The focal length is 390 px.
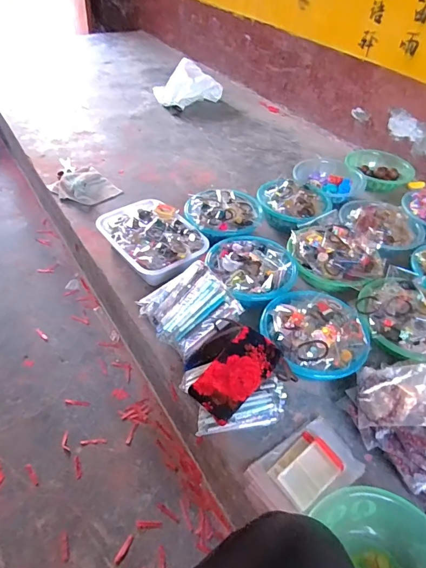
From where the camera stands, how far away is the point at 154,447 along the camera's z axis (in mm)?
911

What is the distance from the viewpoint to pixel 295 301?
0.895 m

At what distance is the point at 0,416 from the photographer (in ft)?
3.080

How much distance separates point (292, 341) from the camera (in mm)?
818

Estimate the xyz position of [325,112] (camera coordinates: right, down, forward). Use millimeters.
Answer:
(519, -794, 1826)

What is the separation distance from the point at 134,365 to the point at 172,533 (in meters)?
0.402

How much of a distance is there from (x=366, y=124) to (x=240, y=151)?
0.536 metres

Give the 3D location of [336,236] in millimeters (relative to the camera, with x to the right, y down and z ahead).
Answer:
(317, -123, 1013)

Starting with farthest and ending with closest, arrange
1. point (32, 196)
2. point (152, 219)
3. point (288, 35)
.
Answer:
point (288, 35) > point (32, 196) > point (152, 219)

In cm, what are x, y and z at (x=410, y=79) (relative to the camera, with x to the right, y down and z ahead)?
(71.7, -74.2, 143.6)

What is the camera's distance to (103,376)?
40.25 inches

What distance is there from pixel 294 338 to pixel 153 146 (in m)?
1.082

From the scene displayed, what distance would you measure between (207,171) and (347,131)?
740 mm

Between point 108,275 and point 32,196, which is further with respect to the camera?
point 32,196

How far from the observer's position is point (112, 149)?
1.561m

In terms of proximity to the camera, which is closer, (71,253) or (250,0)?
(71,253)

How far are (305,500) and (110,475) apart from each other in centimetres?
42.8

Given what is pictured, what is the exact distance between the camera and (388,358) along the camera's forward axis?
0.877 metres

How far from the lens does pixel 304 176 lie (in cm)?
137.4

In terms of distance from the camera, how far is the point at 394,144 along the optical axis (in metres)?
1.555

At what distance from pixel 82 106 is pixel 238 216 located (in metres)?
1.188

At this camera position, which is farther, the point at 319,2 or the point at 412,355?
the point at 319,2

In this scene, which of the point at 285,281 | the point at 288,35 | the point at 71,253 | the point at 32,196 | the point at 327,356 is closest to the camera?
the point at 327,356
